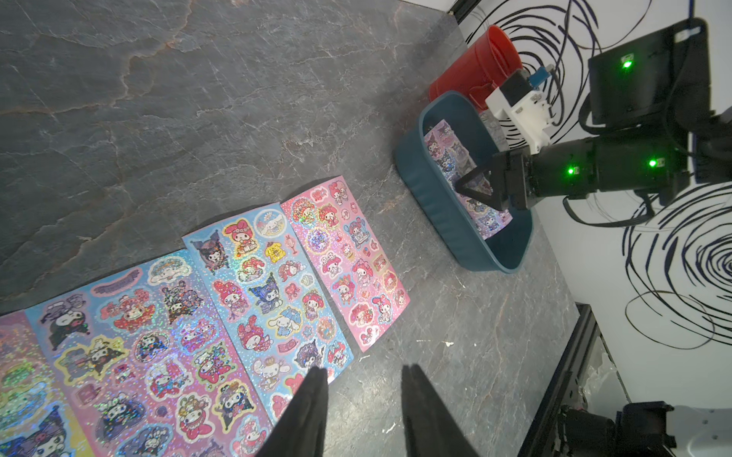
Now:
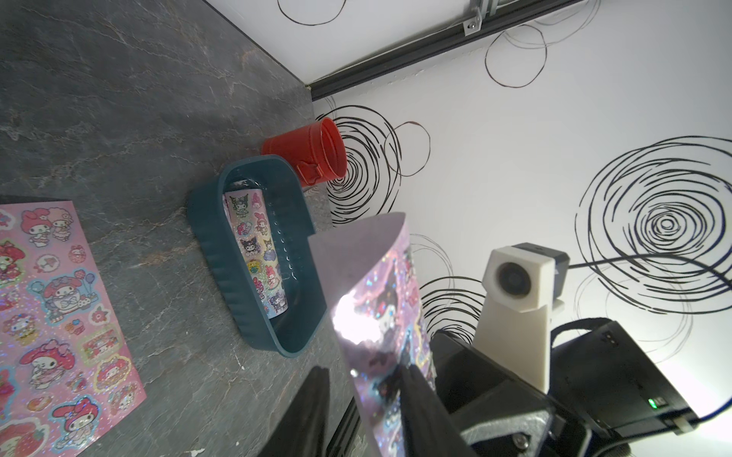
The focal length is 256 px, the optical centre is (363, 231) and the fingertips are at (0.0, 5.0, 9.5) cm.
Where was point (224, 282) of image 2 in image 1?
[436, 215]
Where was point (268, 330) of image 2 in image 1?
[485, 249]
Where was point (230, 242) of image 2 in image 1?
[438, 179]
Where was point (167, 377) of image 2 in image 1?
[418, 288]
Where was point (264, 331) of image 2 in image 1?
[480, 251]
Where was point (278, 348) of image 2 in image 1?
[497, 265]
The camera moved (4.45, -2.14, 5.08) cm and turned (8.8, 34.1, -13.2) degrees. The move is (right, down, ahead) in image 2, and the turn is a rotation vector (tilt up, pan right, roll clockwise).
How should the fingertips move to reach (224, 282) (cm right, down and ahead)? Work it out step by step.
Same point in image 1: (436, 215)
Lens distortion: small
Corrected for the turn = (436, 215) rotated by (-8.8, -34.1, 13.2) degrees = (277, 254)
Parallax in x = 277 - 224 = 53 px
Pixels from centre = 277 - 363 = -86 px
Depth = (focal length * move right - pixels from centre * move ahead) / parallax = (256 * 4.45 - (-86) * 5.08) / 53 = (1139.2 - (-436.88)) / 53 = 1576.08 / 53 = 29.7 cm
Right of the camera ≈ -16.1 cm
Down from the camera ≈ 5.5 cm
Offset = (right, down, depth) - fingertips = (-16.1, 5.5, 29.7) - (0.0, 5.0, 9.5) = (-16.1, 0.5, 20.2) cm
Is that point where the fingertips would close? no
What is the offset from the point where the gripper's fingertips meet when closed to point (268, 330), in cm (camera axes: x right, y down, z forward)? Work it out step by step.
Same point in image 1: (485, 249)
Lens distortion: small
Corrected for the turn = (485, 249) rotated by (-8.8, -34.1, 13.2) degrees = (315, 296)
Parallax in x = 315 - 268 = 47 px
Pixels from centre = 315 - 363 = -48 px
Depth = (focal length * move right - pixels from centre * move ahead) / parallax = (256 * 4.45 - (-48) * 5.08) / 47 = (1139.2 - (-243.84)) / 47 = 1383.04 / 47 = 29.4 cm
Right of the camera ≈ -10.9 cm
Down from the camera ≈ 10.7 cm
Offset = (right, down, depth) - fingertips = (-10.9, 10.7, 29.4) - (0.0, 5.0, 9.5) = (-10.9, 5.7, 19.9) cm
Is that point where the fingertips would close? no
